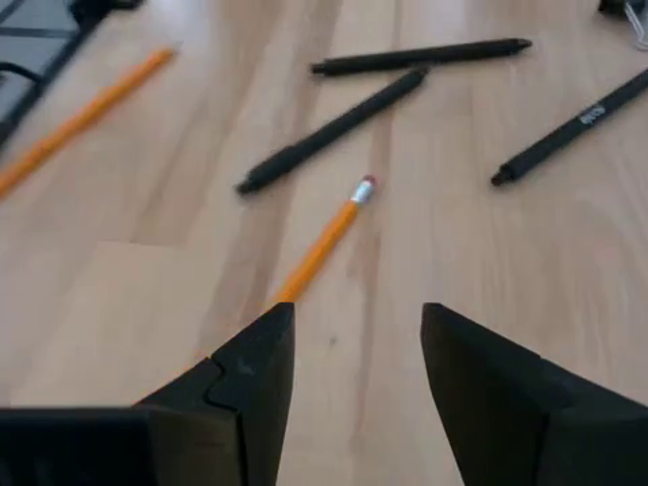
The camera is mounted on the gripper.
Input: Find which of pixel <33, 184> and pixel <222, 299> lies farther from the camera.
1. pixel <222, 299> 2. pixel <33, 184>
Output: 2
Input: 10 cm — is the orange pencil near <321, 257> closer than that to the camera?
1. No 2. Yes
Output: 1
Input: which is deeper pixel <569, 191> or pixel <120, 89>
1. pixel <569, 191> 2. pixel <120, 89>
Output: 2
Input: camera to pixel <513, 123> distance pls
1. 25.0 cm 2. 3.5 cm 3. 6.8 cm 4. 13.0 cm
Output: 1
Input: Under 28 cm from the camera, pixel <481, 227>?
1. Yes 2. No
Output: 1
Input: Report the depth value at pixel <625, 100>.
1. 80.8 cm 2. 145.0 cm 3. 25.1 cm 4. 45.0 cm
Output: 3
